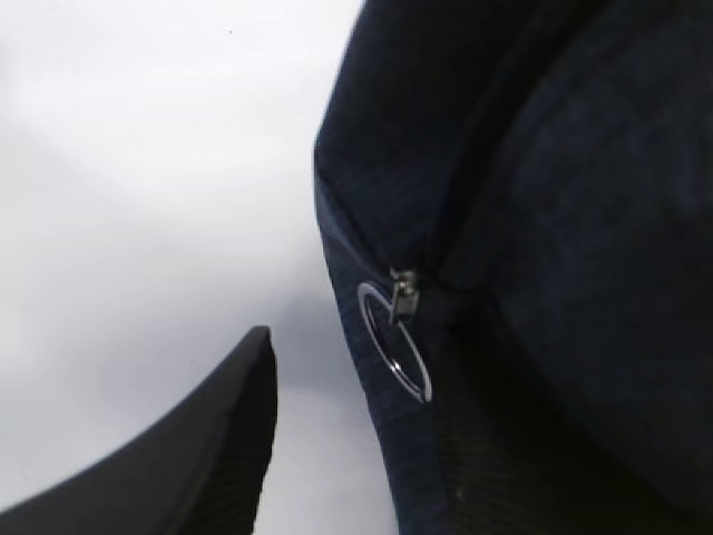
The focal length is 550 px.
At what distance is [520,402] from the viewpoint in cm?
8.6

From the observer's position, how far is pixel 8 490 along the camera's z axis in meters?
0.153

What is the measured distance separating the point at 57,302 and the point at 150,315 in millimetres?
32

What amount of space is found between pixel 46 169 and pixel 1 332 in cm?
6.7

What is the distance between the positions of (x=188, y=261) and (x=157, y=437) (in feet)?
0.403

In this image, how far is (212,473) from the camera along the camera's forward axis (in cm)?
7.0

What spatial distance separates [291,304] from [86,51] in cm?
16.0

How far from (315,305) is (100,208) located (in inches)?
3.54

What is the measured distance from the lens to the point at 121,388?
16.9 cm

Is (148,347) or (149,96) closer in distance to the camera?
(148,347)

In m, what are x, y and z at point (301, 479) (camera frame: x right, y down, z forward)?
(-0.016, 0.066, 0.157)

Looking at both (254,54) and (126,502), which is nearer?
(126,502)

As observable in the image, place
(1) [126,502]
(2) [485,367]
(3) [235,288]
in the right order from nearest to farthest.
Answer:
(1) [126,502], (2) [485,367], (3) [235,288]

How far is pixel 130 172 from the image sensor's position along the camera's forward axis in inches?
8.38

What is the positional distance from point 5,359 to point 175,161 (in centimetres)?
9.0

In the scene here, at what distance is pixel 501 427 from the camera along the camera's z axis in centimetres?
7.9

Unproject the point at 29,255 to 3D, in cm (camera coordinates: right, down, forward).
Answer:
(-11.5, 0.3, 19.3)

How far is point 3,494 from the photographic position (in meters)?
0.153

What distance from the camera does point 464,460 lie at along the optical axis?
0.312ft

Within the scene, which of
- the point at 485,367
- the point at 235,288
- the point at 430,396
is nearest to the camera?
the point at 485,367

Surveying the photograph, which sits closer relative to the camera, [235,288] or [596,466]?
[596,466]

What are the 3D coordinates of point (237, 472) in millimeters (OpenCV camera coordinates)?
(-19, 35, 86)

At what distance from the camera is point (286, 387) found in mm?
170
